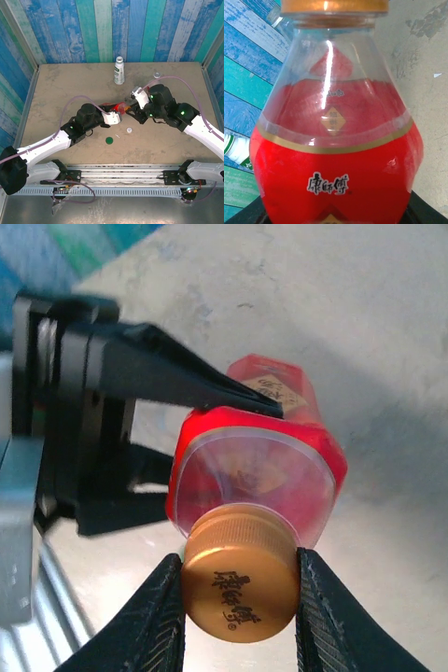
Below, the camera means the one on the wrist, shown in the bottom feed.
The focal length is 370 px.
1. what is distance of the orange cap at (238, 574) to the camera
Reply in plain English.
Somewhere near 7.8 centimetres.
